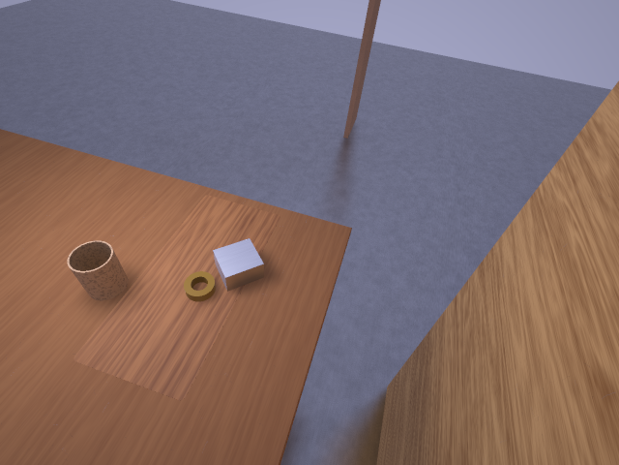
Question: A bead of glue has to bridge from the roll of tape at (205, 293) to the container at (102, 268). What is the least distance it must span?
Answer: approximately 0.113 meters

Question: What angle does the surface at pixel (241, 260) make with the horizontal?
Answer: approximately 0 deg

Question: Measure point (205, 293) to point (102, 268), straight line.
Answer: approximately 0.178 meters

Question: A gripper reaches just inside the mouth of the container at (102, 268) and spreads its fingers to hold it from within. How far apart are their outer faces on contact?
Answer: approximately 0.065 meters

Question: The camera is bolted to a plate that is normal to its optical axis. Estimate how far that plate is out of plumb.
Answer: approximately 47 deg

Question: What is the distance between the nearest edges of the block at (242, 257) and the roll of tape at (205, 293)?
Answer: approximately 0.016 meters

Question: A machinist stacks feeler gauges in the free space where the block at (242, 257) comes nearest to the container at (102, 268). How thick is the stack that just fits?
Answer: approximately 0.168 meters

